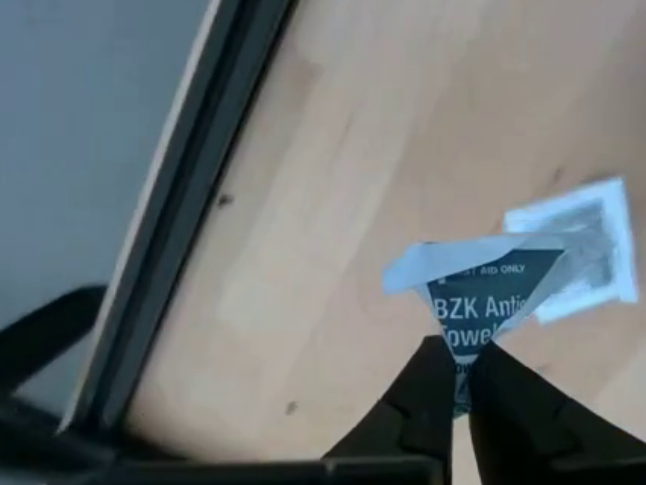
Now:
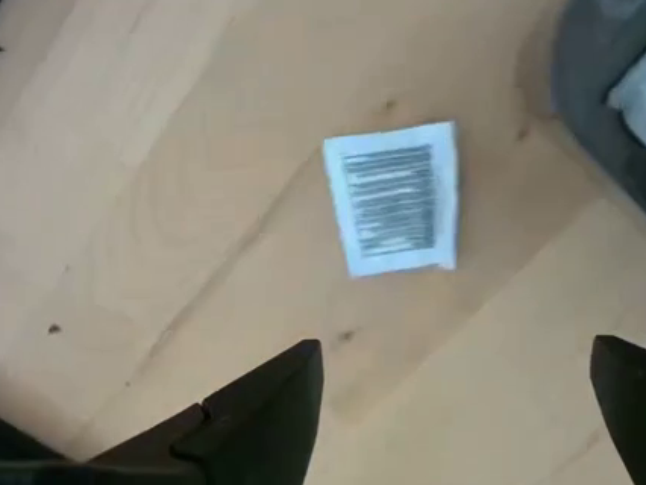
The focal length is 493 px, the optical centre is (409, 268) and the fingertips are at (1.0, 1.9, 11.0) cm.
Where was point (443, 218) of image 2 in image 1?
[619, 258]
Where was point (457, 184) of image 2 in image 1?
[629, 227]
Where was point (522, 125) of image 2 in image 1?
out of view
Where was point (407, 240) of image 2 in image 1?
[587, 282]
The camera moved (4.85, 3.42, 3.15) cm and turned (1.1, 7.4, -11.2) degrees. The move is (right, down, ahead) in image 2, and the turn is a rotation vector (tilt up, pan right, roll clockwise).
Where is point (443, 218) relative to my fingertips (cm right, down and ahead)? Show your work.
Match in image 1: (619, 258)
Lens distortion: small
Corrected for the turn = (619, 258) rotated by (-1.1, -7.4, 11.2) degrees = (545, 301)
Parallax in x = 545 − 443 = 102 px
Pixels from centre = 545 − 409 = 136 px
Depth = (focal length × move right − pixels from centre × move ahead) ÷ parallax = (493 × 4.85 − 136 × 3.15) ÷ 102 = (2391.05 − 428.4) ÷ 102 = 1962.65 ÷ 102 = 19.2 cm
Right of the camera = (x − centre x) × depth ÷ focal length = (443 − 409) × 19.2 ÷ 493 = 1.3 cm
Down from the camera = (y − centre y) × depth ÷ focal length = (218 − 268) × 19.2 ÷ 493 = -1.9 cm
From the fingertips = (right, down, depth) − fingertips = (1.3, -1.9, 19.2) − (1.0, 1.9, 11.0) = (0.3, -3.8, 8.2) cm
Between the fingers? no
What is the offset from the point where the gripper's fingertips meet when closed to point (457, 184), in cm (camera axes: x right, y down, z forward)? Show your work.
Match in image 1: (629, 227)
Lens distortion: small
Corrected for the turn = (629, 227) rotated by (-1.1, -7.4, 11.2) degrees = (559, 274)
Parallax in x = 559 − 457 = 102 px
Pixels from centre = 559 − 409 = 150 px
Depth = (focal length × move right − pixels from centre × move ahead) ÷ parallax = (493 × 4.85 − 150 × 3.15) ÷ 102 = (2391.05 − 472.5) ÷ 102 = 1918.55 ÷ 102 = 18.8 cm
Right of the camera = (x − centre x) × depth ÷ focal length = (457 − 409) × 18.8 ÷ 493 = 1.8 cm
Down from the camera = (y − centre y) × depth ÷ focal length = (184 − 268) × 18.8 ÷ 493 = -3.2 cm
From the fingertips = (right, down, depth) − fingertips = (1.8, -3.2, 18.8) − (1.0, 1.9, 11.0) = (0.8, -5.1, 7.8) cm
Between the fingers? no
